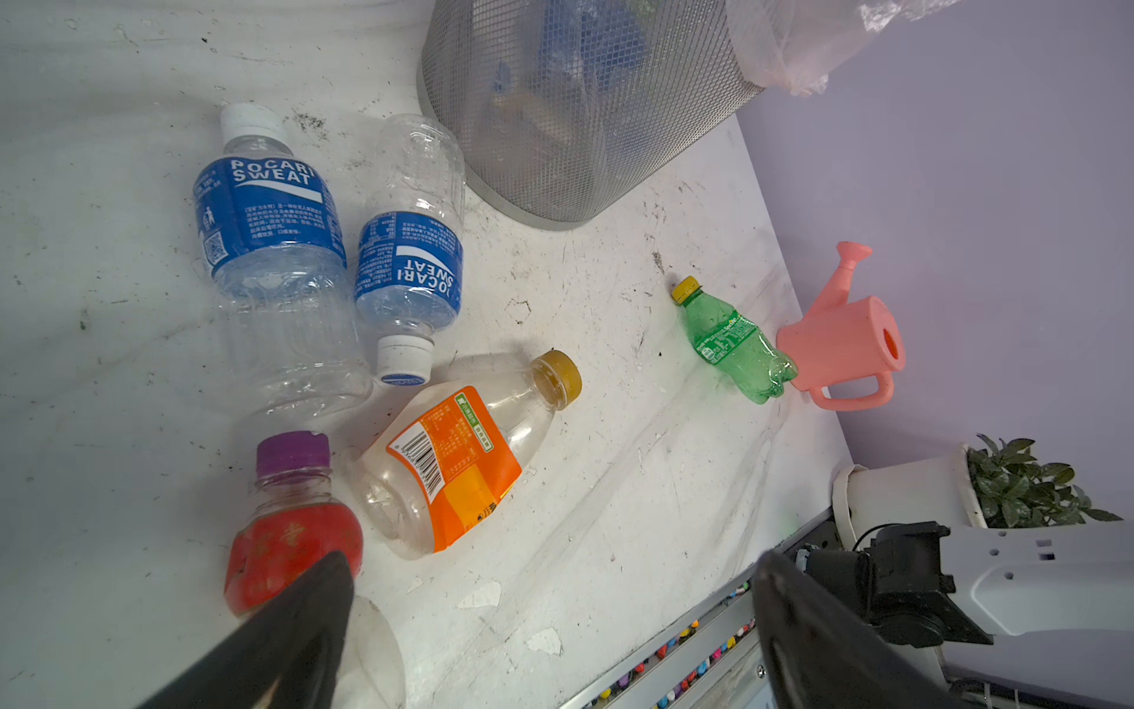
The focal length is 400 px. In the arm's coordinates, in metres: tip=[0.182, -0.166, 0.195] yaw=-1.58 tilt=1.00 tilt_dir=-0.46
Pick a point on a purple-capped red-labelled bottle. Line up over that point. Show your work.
Purple-capped red-labelled bottle: at (288, 522)
Going straight down, the gripper lands at: (381, 550)
Error right in the image ≈ -0.051 m
Error up in the image ≈ 0.014 m
Image right, in the arm's axes = (cos(yaw), sin(yaw)) = (cos(-1.58), sin(-1.58)) = (-0.009, -1.000)
Image up, in the arm's axes = (-sin(yaw), cos(yaw)) = (1.000, -0.009)
Move = error right × image right + error up × image up = -0.051 × (-0.009, -1.000) + 0.014 × (1.000, -0.009) = (0.014, 0.051) m
Target = tip + move = (0.182, -0.166) + (0.014, 0.051) = (0.196, -0.115) m
Distance to move = √(0.014² + 0.051²) = 0.053 m
Lined up before moving (within 0.02 m)? 0.053 ≥ 0.02, so no
